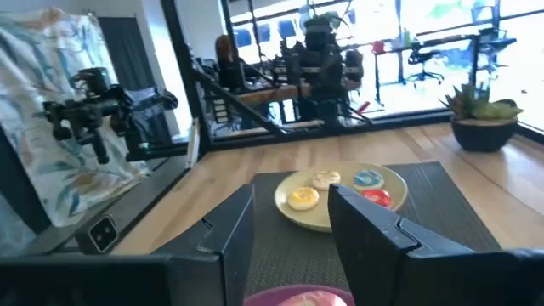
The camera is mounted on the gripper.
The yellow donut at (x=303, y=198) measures 1.9in across.
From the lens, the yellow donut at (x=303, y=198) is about 17.4in away.
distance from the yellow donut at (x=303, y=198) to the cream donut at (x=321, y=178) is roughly 2.5in
